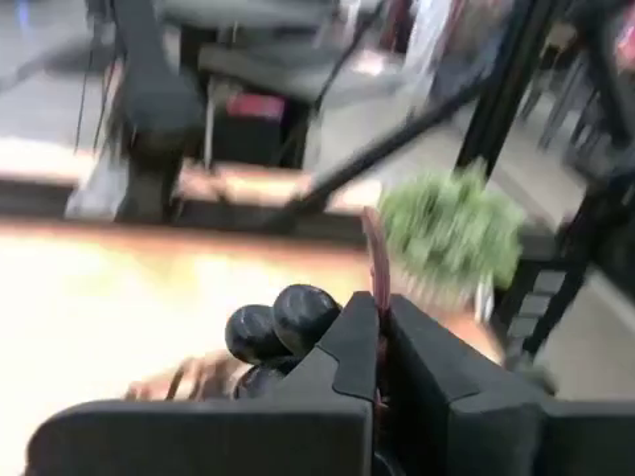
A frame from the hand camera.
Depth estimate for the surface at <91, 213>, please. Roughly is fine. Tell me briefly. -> About 46 centimeters from the camera.
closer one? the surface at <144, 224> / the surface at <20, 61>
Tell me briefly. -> The closer one is the surface at <144, 224>.
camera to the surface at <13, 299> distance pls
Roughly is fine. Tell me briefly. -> Maybe 37 centimeters.
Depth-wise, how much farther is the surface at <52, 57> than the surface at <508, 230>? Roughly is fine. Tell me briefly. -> Something like 336 centimeters.
